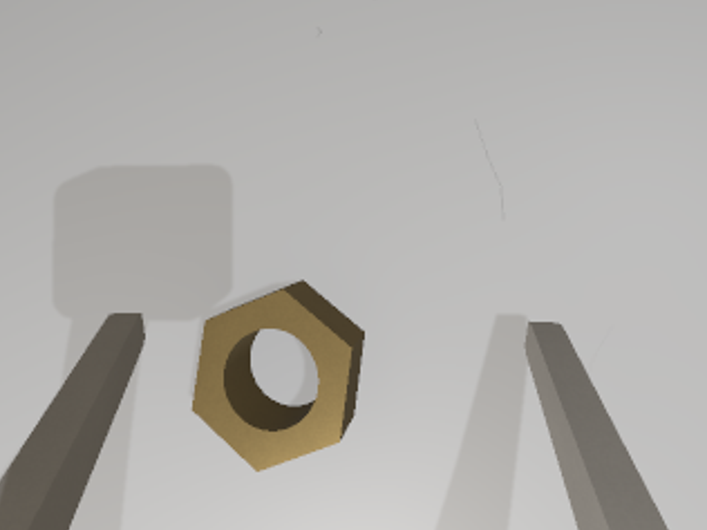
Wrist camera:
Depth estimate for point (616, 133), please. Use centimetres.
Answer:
About 16.7 cm from the camera.
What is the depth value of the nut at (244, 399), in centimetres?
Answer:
18.0 cm.
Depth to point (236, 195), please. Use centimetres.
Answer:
I'd say 18.7 cm.
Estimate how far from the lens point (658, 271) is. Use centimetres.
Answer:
Its depth is about 17.0 cm.
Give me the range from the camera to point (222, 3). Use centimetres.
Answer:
I'd say 18.2 cm.
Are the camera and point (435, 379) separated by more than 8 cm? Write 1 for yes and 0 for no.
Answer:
1
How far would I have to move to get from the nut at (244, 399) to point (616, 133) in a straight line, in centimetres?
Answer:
12.0 cm or so.
